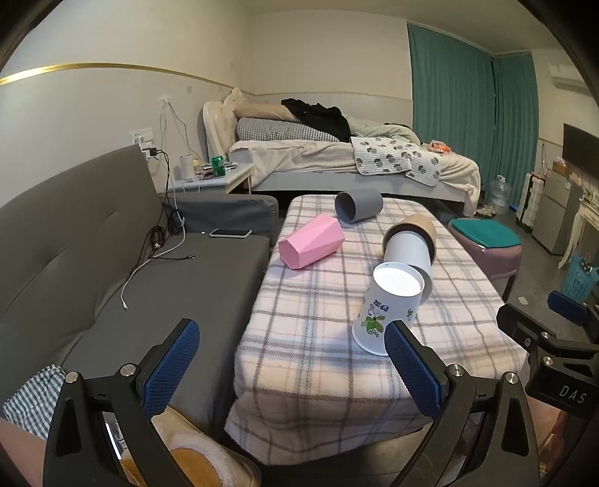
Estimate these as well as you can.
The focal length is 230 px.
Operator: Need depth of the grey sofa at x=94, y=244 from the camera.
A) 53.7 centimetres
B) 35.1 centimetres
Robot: A)
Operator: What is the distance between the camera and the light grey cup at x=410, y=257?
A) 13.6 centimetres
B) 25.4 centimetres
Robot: B)
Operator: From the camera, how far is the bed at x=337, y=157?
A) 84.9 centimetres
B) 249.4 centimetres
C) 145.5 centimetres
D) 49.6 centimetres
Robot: C)
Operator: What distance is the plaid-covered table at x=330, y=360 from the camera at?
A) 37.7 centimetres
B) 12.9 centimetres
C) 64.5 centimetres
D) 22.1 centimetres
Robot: D)
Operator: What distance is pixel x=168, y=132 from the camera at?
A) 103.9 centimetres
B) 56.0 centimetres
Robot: A)
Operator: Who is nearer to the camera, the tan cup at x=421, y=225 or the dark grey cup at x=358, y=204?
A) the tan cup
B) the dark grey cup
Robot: A)
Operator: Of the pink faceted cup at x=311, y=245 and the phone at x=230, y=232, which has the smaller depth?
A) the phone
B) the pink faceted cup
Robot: B)
